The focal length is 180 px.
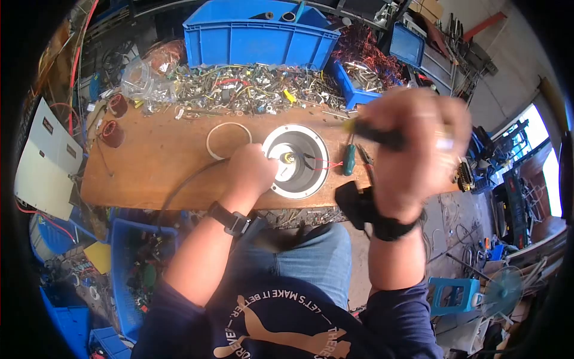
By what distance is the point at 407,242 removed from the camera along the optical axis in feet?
0.581

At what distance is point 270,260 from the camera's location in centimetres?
49.1

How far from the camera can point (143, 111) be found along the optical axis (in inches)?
14.09

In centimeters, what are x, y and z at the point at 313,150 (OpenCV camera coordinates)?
(3.9, -5.8, 38.0)

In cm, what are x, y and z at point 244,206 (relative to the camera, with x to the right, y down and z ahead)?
(-7.4, 4.1, 26.1)

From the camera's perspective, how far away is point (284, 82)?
1.629ft

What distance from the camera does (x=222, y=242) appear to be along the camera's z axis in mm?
250

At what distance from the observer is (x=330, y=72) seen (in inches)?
21.83

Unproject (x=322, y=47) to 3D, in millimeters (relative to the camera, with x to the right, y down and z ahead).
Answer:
(91, -420, 477)

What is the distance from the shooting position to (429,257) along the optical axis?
1252 mm

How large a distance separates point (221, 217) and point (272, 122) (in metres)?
0.303

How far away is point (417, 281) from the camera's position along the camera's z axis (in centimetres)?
19.9

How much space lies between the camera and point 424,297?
0.182 metres
